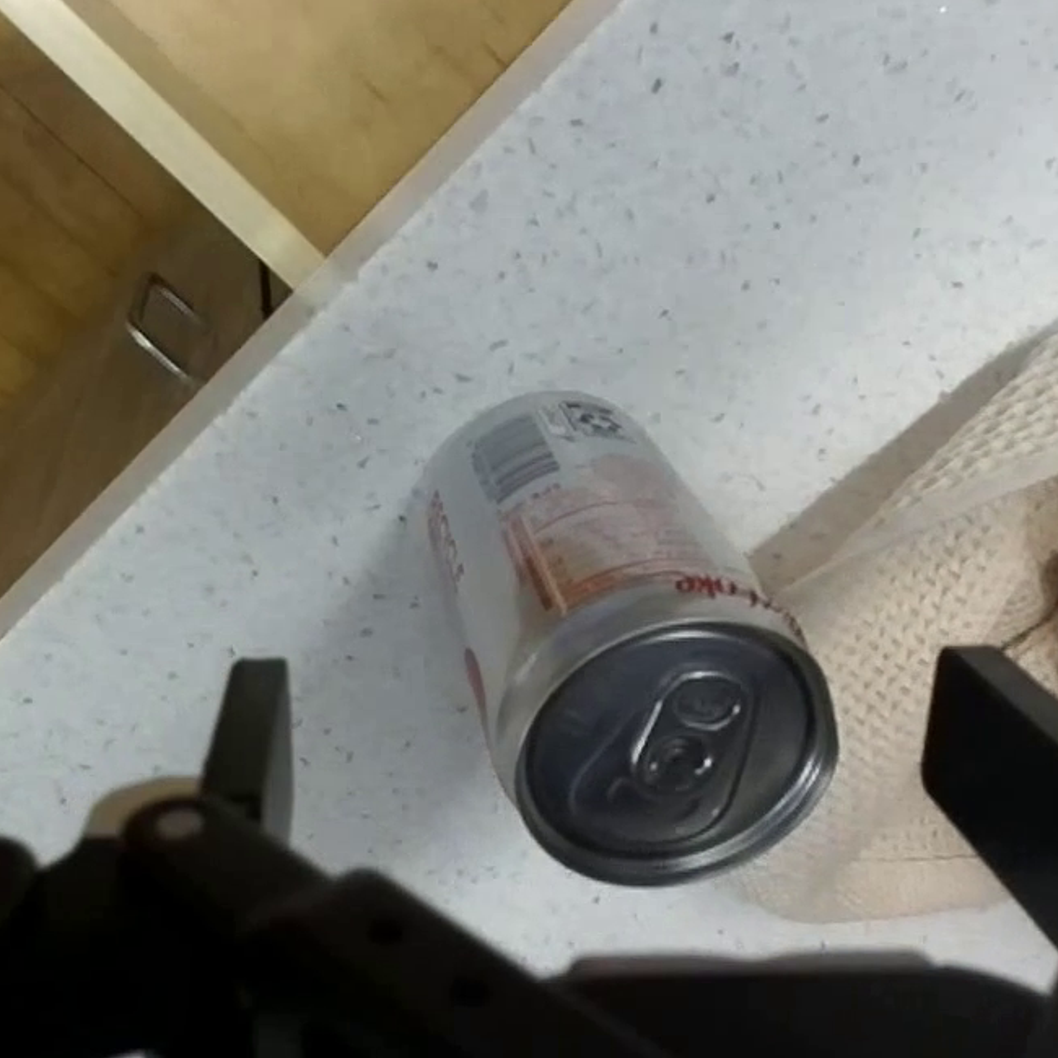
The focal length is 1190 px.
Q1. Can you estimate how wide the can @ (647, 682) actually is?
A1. Close to 4.9 cm.

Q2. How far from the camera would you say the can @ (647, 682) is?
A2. 18.2 cm from the camera.

